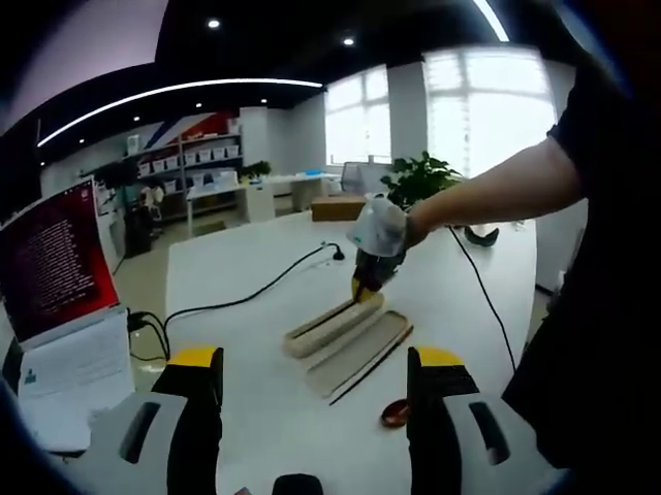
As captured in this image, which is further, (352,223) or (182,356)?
(352,223)

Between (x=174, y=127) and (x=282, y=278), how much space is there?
5869mm

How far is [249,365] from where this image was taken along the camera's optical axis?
1.083 ft

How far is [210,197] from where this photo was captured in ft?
14.868

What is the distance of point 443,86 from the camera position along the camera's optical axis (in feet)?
5.970

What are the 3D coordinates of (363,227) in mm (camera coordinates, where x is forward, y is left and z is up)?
(288, -53, 29)

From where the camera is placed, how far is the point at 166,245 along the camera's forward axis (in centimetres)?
293.2

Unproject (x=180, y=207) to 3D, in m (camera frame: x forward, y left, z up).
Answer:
(4.413, 3.460, 1.000)

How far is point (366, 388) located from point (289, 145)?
6.096m

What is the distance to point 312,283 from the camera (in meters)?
0.580

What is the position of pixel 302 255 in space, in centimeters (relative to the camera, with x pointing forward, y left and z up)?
(73.6, 7.1, -2.1)

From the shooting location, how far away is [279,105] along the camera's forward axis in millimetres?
4978

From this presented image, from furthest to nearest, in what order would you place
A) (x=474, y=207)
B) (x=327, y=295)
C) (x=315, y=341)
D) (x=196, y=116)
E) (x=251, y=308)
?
(x=196, y=116), (x=327, y=295), (x=251, y=308), (x=315, y=341), (x=474, y=207)

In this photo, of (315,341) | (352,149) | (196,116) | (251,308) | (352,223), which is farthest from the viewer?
(196,116)

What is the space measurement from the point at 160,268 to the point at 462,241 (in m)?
3.056

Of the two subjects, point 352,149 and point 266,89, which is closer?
point 352,149

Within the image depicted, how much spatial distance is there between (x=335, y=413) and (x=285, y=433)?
7.9cm

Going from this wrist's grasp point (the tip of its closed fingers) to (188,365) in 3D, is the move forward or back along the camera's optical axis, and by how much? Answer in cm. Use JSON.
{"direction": "back", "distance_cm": 4.6}

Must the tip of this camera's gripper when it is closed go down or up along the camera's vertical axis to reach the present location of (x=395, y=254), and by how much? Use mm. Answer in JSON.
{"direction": "up", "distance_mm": 43}

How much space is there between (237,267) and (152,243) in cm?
369.9

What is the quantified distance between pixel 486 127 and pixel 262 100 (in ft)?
17.683

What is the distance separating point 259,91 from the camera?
4310 millimetres

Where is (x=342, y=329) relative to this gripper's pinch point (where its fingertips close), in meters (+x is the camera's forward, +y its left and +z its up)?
(0.284, -0.041, -0.108)

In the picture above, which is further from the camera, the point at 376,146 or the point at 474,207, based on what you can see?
the point at 376,146

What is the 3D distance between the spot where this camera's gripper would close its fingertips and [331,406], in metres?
0.230

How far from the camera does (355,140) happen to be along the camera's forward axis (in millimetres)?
3514

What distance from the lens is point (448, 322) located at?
40.4 cm
